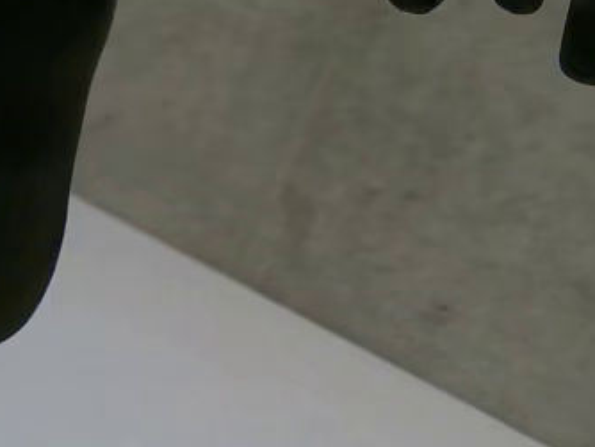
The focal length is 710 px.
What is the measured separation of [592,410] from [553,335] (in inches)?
3.27

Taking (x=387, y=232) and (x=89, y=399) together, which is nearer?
(x=89, y=399)

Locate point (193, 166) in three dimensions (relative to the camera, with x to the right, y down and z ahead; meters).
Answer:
(-0.109, -0.060, 0.776)

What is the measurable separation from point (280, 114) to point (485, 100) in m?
0.21

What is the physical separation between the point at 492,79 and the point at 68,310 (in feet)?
1.40

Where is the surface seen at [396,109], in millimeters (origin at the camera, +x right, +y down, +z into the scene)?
(97, -111, 683)

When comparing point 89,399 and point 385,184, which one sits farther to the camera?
point 385,184

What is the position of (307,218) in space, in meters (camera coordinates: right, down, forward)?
(0.012, -0.005, 0.734)

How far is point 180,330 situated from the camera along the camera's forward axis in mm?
643

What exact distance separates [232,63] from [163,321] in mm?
276

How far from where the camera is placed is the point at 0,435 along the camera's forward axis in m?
0.46

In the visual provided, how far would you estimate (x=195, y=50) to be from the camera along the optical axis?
75.6 centimetres

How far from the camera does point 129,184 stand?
2.655 feet

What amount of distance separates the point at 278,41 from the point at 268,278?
245 millimetres

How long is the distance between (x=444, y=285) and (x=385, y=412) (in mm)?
142

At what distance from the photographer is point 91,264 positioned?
69.7 cm

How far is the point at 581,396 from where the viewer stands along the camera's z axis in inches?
25.49

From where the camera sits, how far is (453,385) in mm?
697

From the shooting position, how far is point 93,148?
820mm

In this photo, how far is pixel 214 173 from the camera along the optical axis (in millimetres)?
768
